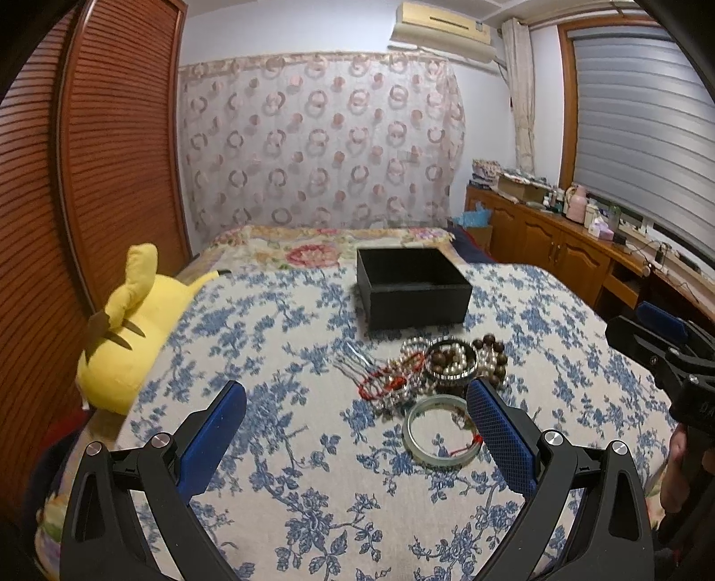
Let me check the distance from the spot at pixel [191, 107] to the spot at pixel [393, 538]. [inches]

100.6 in

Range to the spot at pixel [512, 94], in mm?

1514 mm

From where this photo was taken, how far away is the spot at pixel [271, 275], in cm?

45.1 cm

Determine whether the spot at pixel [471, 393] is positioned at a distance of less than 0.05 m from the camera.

No

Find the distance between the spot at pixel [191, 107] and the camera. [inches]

57.5 in

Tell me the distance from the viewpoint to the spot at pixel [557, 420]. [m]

0.206 m

